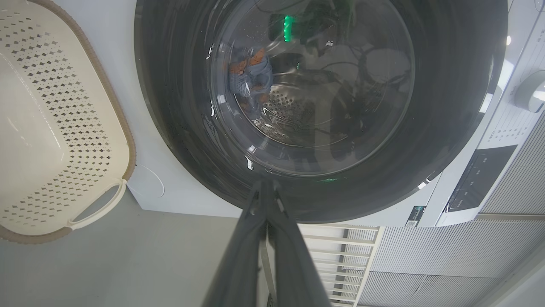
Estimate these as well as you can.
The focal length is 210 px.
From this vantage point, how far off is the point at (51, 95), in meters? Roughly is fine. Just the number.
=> 0.31
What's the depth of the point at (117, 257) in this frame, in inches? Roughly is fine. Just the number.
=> 18
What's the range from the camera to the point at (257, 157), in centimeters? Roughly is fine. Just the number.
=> 38
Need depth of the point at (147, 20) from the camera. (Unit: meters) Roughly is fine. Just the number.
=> 0.24
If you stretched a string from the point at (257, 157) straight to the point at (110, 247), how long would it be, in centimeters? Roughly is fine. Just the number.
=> 39
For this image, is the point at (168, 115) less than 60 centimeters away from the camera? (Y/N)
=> Y
